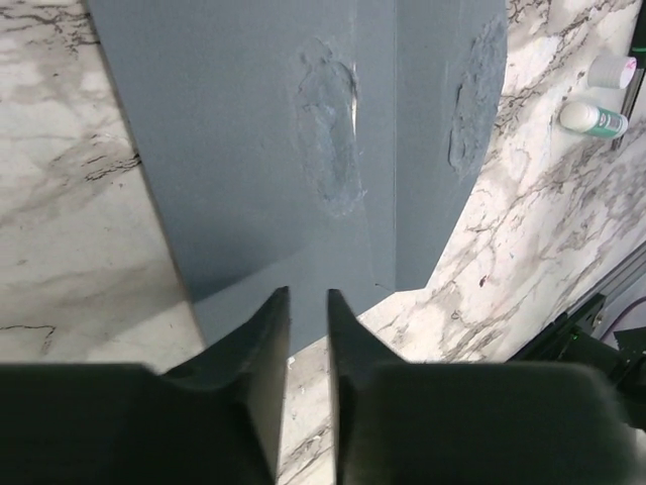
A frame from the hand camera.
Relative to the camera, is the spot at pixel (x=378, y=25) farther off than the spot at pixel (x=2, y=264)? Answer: yes
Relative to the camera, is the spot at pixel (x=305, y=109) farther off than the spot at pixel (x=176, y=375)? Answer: yes
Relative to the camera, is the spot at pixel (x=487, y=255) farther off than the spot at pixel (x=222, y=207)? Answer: yes
